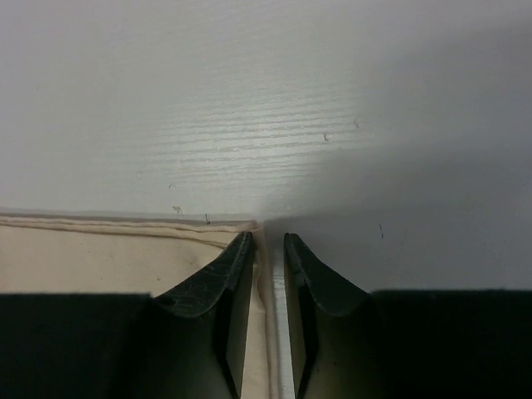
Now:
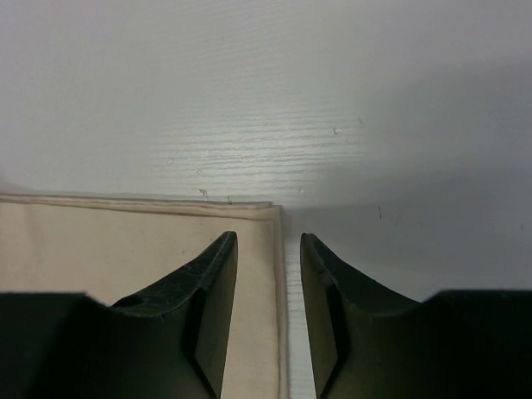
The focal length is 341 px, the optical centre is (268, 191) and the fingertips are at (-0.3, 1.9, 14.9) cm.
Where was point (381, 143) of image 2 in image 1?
[380, 150]
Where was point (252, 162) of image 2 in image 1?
[230, 174]
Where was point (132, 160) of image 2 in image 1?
[96, 174]
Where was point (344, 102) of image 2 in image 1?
[336, 102]
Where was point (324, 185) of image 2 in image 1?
[313, 198]
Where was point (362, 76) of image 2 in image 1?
[356, 70]
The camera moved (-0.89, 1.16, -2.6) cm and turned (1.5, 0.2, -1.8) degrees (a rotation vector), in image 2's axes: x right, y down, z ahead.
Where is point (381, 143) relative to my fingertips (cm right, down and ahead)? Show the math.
Same point in image 1: (380, 150)
Lens distortion: small
Corrected for the turn = (380, 150) rotated by (-1.5, -0.2, 1.8) degrees = (379, 163)
Disparity in y = 163 − 143 = 20 px
Pixels from centre = 163 − 191 = -28 px
Depth = (focal length × move down − pixels from centre × move ahead) / disparity = (341 × 1.16 − (-28) × (-2.6)) / 20 = (395.56 − 72.8) / 20 = 322.76 / 20 = 16.1 cm
Right of the camera = (x − centre x) × depth / focal length = (381 − 268) × 16.1 / 341 = 5.3 cm
Down from the camera = (y − centre y) × depth / focal length = (143 − 191) × 16.1 / 341 = -2.3 cm
From the fingertips = (right, down, depth) − fingertips = (5.3, -2.3, 16.1) − (-0.3, 1.9, 14.9) = (5.6, -4.2, 1.2) cm
Between the fingers? no
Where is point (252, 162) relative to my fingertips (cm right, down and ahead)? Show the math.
Same point in image 1: (230, 174)
Lens distortion: small
Corrected for the turn = (230, 174) rotated by (-1.5, -0.2, 1.8) degrees = (229, 182)
Disparity in x = 229 − 252 = -23 px
Pixels from centre = 229 − 268 = -39 px
Depth = (focal length × move right − pixels from centre × move ahead) / disparity = (341 × (-0.89) − (-39) × (-2.6)) / (-23) = (-303.49 − 101.4) / (-23) = -404.89 / (-23) = 17.6 cm
Right of the camera = (x − centre x) × depth / focal length = (252 − 268) × 17.6 / 341 = -0.8 cm
Down from the camera = (y − centre y) × depth / focal length = (162 − 191) × 17.6 / 341 = -1.5 cm
From the fingertips = (right, down, depth) − fingertips = (-0.8, -1.5, 17.6) − (-0.3, 1.9, 14.9) = (-0.5, -3.4, 2.7) cm
Between the fingers? no
